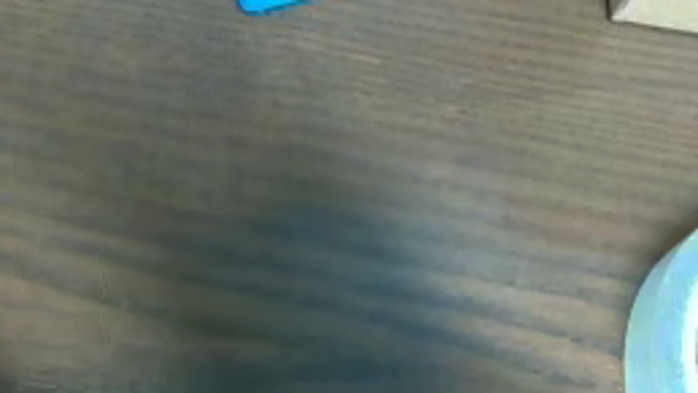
Work out how far the surface at (416,90) is from the camera's viewpoint. (in cm)
22.2
Taking 40 centimeters as the threshold, is the surface at (125,375) beyond it from the camera?
no
Estimate how far from the lens the surface at (416,227) is. (in cm)
20.5
How far back from the lens is the surface at (567,55)? (in cm)
23.7
What's the distance from my viewpoint to the surface at (117,246)? (in cm)
18.7
